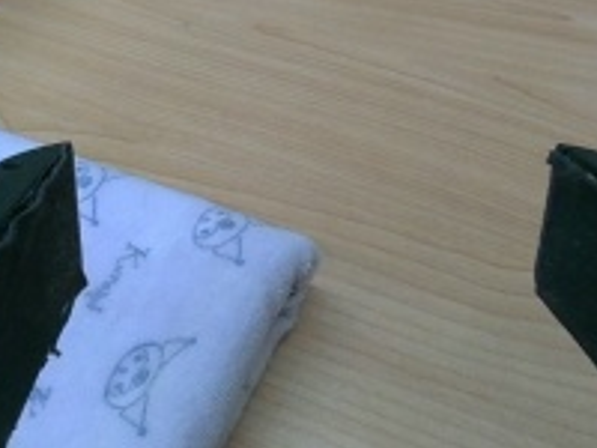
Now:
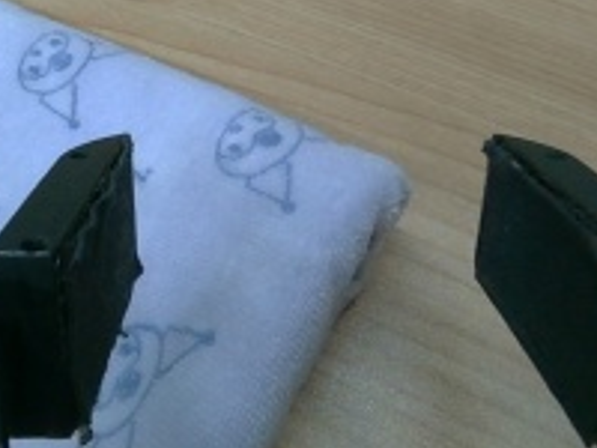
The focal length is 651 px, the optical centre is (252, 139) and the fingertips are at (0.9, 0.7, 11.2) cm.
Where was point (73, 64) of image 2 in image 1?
[92, 183]
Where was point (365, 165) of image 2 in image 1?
[288, 237]
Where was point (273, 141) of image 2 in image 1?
[229, 226]
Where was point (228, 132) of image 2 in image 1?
[200, 222]
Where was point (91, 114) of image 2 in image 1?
[106, 215]
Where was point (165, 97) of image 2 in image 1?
[156, 202]
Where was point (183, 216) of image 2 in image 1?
[172, 273]
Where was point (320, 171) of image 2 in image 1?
[260, 241]
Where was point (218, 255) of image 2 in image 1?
[195, 293]
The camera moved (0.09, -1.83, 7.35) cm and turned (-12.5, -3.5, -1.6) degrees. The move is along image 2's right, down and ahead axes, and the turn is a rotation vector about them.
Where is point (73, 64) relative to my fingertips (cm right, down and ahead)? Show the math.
In image 1: (92, 183)
Lens distortion: small
Corrected for the turn = (92, 183) rotated by (12.5, 3.5, 1.6) degrees = (133, 37)
Parallax in x = 133 − 73 = 60 px
Pixels from centre = 133 − 252 = -119 px
Depth = (focal length × move right − pixels from centre × move ahead) / parallax = (651 × 0.09 − (-119) × 7.35) / 60 = (58.59 − (-874.65)) / 60 = 933.24 / 60 = 15.6 cm
Right of the camera = (x − centre x) × depth / focal length = (73 − 252) × 15.6 / 651 = -4.3 cm
Down from the camera = (y − centre y) × depth / focal length = (64 − 139) × 15.6 / 651 = -1.8 cm
From the fingertips = (right, down, depth) − fingertips = (-4.3, -1.8, 15.6) − (0.9, 0.7, 11.2) = (-5.2, -2.5, 4.4) cm
Between the fingers? no
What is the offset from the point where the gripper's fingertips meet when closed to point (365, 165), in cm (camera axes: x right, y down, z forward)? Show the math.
In image 1: (288, 237)
Lens distortion: small
Corrected for the turn = (288, 237) rotated by (12.5, 3.5, 1.6) degrees = (327, 96)
Parallax in y = 96 − 165 = -69 px
Pixels from centre = 96 − 139 = -43 px
Depth = (focal length × move down − pixels from centre × move ahead) / parallax = (651 × (-1.83) − (-43) × 7.35) / (-69) = (-1191.33 − (-316.05)) / (-69) = -875.28 / (-69) = 12.7 cm
Right of the camera = (x − centre x) × depth / focal length = (365 − 252) × 12.7 / 651 = 2.2 cm
Down from the camera = (y − centre y) × depth / focal length = (165 − 139) × 12.7 / 651 = 0.5 cm
From the fingertips = (right, down, depth) − fingertips = (2.2, 0.5, 12.7) − (0.9, 0.7, 11.2) = (1.3, -0.2, 1.5) cm
Between the fingers? maybe
